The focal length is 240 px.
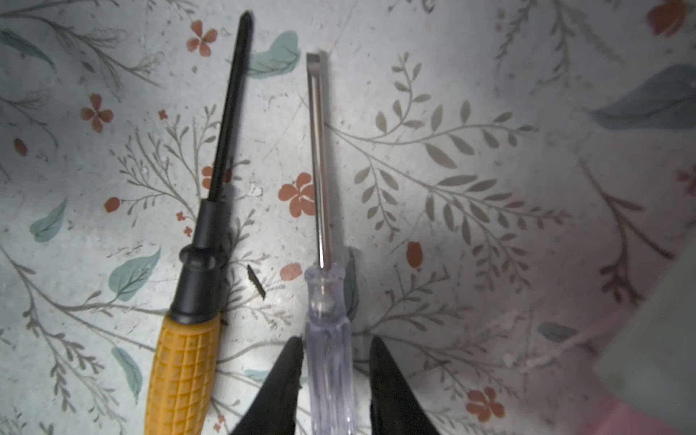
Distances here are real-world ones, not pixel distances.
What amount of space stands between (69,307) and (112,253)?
36 millimetres

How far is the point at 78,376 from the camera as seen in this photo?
118mm

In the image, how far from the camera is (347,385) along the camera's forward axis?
0.093 metres

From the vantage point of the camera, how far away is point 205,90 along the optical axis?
9.6 centimetres

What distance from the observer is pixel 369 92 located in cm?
8.9

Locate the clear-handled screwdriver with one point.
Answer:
(324,294)

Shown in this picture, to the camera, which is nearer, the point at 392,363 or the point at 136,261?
the point at 392,363

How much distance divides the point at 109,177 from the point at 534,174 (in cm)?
16.8

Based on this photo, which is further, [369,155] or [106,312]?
[106,312]

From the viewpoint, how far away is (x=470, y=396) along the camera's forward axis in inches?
3.77

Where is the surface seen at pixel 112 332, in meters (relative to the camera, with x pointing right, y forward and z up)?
(-0.104, 0.113, -0.053)

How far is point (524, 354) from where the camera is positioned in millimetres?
92

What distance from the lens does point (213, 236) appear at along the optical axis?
0.092m

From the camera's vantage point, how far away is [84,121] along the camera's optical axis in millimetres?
104

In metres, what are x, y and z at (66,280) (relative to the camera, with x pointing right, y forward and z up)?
(-0.125, 0.113, -0.030)

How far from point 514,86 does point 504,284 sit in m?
0.065

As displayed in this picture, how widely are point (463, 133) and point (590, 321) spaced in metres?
0.078
